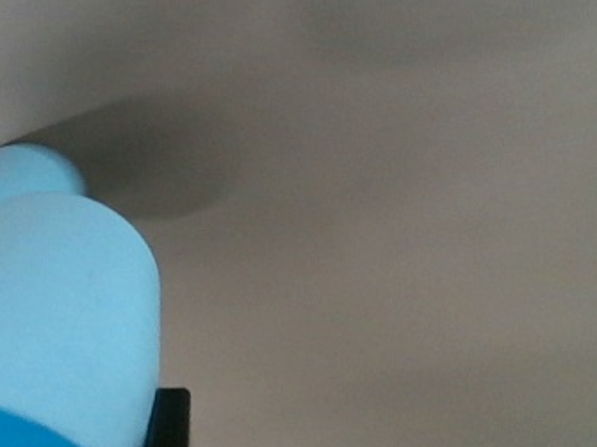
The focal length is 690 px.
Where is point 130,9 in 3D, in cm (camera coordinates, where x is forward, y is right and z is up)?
(30.1, -7.6, 9.7)

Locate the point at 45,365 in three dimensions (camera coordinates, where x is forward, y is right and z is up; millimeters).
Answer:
(121, -46, -26)

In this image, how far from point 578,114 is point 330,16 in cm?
12.4

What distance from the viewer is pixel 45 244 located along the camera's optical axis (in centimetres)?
15.1

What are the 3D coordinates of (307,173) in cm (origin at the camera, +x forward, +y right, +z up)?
(35.9, 0.4, 2.6)

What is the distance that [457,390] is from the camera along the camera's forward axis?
1.541 ft

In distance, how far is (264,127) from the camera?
13.45 inches

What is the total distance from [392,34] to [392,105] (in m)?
0.037

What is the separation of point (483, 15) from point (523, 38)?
2.1 cm

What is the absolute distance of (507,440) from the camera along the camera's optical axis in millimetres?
501

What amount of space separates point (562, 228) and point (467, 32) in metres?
0.126

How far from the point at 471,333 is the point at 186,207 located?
0.614 ft

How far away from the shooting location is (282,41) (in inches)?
12.23

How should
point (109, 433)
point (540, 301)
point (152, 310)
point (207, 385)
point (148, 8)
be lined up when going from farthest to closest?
point (207, 385) → point (540, 301) → point (148, 8) → point (152, 310) → point (109, 433)

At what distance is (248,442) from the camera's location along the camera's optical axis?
0.524m

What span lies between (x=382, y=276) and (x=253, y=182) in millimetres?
96

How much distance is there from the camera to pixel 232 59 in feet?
1.040

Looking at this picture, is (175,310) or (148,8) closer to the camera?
(148,8)

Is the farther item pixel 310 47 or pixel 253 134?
pixel 253 134

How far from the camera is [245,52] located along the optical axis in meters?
0.315

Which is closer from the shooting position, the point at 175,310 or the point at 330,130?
the point at 330,130

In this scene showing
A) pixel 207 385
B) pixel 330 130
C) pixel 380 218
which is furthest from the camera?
pixel 207 385

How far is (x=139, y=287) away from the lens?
16.4 cm
